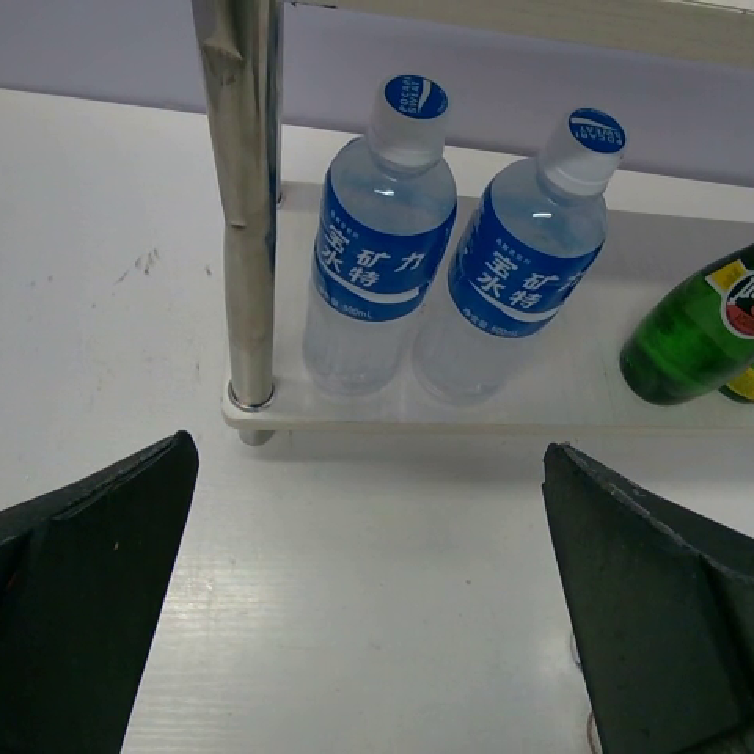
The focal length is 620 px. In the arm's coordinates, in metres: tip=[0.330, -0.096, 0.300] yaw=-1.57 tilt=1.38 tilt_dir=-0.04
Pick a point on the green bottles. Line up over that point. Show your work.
Green bottles: at (724, 307)
Spot straight below the gripper: (296, 616)
Gap right in the image ≈ 0.220 m
Gap up in the image ≈ 0.152 m
Image right, in the arm's axes = (cos(yaw), sin(yaw)) = (cos(-1.57), sin(-1.57)) = (0.001, -1.000)
Image up, in the arm's axes = (-sin(yaw), cos(yaw)) = (1.000, 0.001)
Move = gap right × image right + gap up × image up = 0.220 × (0.001, -1.000) + 0.152 × (1.000, 0.001) = (0.152, -0.220) m
Goal = tip + move = (0.330, -0.096) + (0.152, -0.220) = (0.482, -0.316) m
Length of the move = √(0.152² + (-0.220)²) = 0.267 m
Lined up before moving (within 0.02 m)? 0.267 ≥ 0.02, so no
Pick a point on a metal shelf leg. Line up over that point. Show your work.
Metal shelf leg: at (245, 206)
Spot straight below the gripper: (296, 616)
Gap right in the image ≈ -0.043 m
Gap up in the image ≈ 0.106 m
Image right, in the arm's axes = (cos(yaw), sin(yaw)) = (cos(-1.57), sin(-1.57)) = (0.001, -1.000)
Image up, in the arm's axes = (-sin(yaw), cos(yaw)) = (1.000, 0.001)
Move = gap right × image right + gap up × image up = -0.043 × (0.001, -1.000) + 0.106 × (1.000, 0.001) = (0.106, 0.043) m
Goal = tip + move = (0.330, -0.096) + (0.106, 0.043) = (0.436, -0.053) m
Length of the move = √(0.106² + 0.043²) = 0.114 m
Lined up before moving (within 0.02 m)? 0.114 ≥ 0.02, so no
